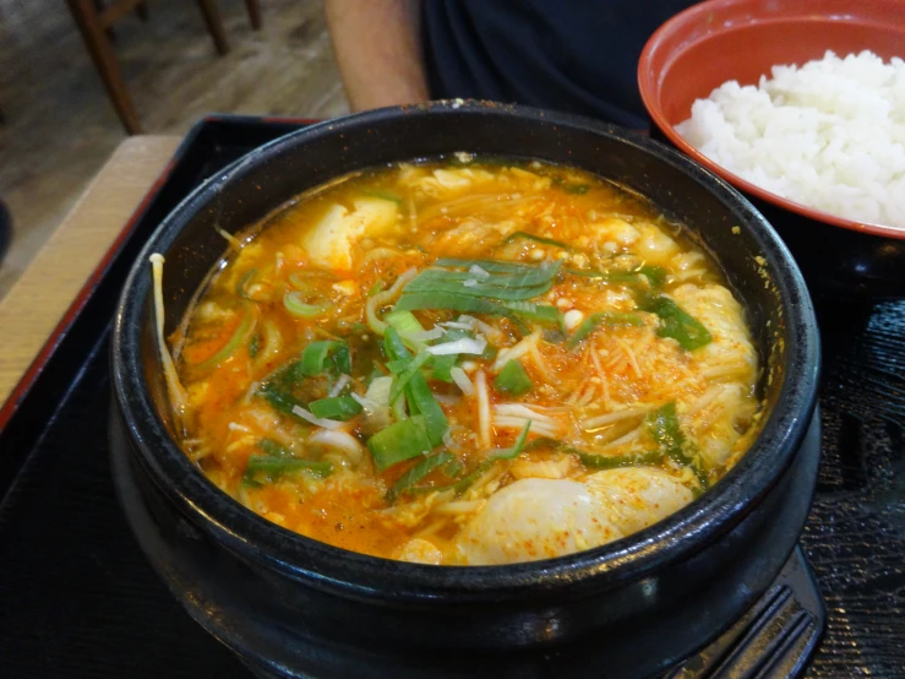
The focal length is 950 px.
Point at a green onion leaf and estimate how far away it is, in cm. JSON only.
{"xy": [418, 391], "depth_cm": 23.5}
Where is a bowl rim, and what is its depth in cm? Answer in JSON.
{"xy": [502, 576], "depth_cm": 17.9}
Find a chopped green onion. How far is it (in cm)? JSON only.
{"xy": [479, 305], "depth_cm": 26.3}
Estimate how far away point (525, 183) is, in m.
0.311
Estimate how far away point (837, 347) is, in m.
0.309
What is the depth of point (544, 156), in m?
0.309
